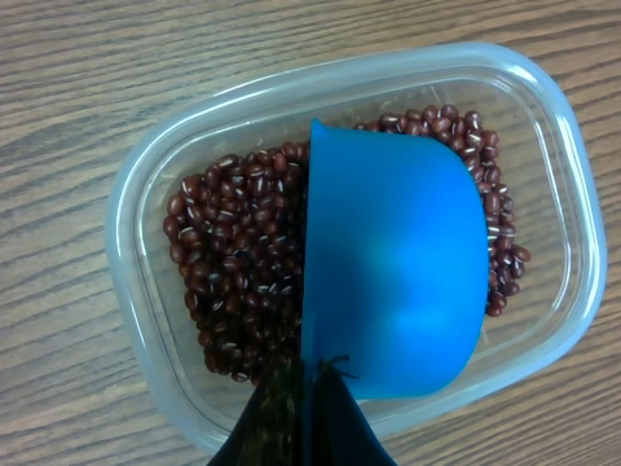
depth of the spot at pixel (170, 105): 7.5 inches
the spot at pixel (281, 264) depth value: 6.2 inches
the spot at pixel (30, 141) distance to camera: 7.1 inches
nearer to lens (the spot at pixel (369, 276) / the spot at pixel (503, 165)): The spot at pixel (369, 276)
